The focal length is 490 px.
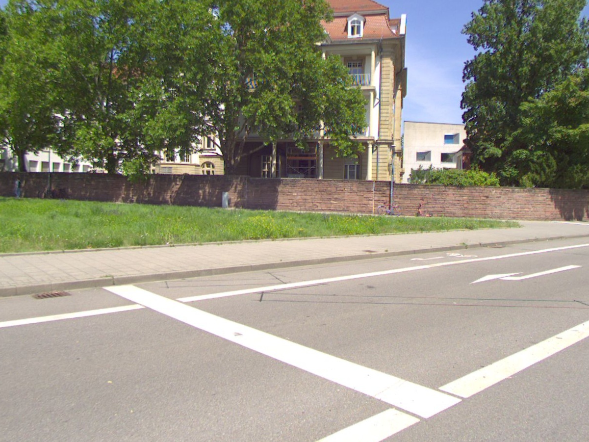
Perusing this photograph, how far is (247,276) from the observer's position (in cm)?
933

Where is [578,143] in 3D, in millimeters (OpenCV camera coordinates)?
(20474, -5410, 36004)

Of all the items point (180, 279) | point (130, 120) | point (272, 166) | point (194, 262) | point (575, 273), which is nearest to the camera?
point (180, 279)

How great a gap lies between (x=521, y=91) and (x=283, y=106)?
24.4m

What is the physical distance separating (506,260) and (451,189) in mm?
22107

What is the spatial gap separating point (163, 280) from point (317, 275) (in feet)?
9.67

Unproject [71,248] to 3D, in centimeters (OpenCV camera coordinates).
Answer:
(-491, 59, 1052)

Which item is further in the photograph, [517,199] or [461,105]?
[461,105]

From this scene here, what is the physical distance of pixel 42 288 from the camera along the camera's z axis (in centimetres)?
745

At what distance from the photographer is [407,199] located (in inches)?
1336

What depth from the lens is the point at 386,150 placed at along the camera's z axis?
151 ft

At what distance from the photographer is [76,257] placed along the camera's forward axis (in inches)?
382

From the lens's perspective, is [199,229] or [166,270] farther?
[199,229]

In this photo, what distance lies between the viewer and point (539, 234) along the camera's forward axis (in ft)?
68.7

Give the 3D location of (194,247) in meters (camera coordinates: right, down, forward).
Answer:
(-2.51, 0.63, 12.16)

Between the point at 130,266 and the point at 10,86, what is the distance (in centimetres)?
3036

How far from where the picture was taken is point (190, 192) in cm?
3690

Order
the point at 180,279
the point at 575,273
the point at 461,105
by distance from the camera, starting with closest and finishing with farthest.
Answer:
the point at 180,279 → the point at 575,273 → the point at 461,105

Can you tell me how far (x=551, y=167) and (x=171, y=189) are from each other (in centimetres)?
2840

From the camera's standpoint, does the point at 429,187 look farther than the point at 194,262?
Yes

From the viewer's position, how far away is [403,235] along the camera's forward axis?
58.1 ft

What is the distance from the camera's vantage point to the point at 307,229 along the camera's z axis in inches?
664

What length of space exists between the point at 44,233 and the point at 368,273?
7.90 m
